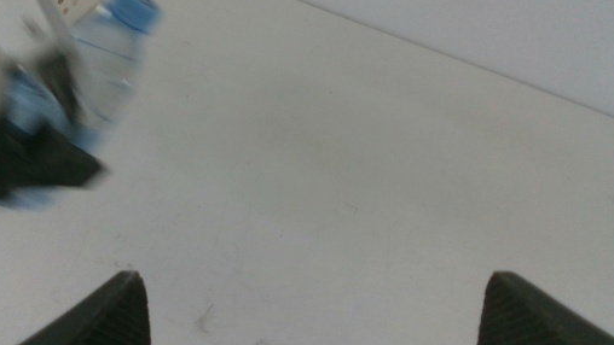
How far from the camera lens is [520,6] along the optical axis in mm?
524

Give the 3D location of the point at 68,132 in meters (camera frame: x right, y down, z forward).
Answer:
(-0.136, -0.023, 0.308)

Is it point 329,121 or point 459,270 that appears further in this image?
point 329,121

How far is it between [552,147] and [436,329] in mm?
222

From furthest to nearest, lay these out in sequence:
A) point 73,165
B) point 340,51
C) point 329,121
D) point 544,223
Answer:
point 340,51 → point 329,121 → point 544,223 → point 73,165

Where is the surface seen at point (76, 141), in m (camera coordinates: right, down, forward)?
(-0.134, -0.018, 0.314)

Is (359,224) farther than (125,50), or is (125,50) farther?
(359,224)

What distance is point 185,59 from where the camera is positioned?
600mm

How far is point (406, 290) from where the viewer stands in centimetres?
47.3

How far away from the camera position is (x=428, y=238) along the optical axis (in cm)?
49.9

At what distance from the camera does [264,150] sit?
54.1 centimetres

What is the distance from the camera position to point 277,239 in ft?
1.615

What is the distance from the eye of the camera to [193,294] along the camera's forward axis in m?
0.465

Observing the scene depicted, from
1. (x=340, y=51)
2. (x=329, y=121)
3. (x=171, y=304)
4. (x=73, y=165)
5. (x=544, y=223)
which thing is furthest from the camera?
(x=340, y=51)

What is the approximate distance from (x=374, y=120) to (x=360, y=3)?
0.154 metres

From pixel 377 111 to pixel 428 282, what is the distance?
7.53 inches

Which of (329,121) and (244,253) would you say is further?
(329,121)

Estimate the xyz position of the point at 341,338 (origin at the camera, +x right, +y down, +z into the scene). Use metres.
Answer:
(0.028, 0.136, 0.452)

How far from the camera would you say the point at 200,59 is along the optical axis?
60.0 centimetres

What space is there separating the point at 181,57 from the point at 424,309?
0.366 m

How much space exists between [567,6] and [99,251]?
0.471 metres

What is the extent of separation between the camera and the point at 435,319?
45.9 cm

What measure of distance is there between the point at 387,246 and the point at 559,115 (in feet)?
0.761
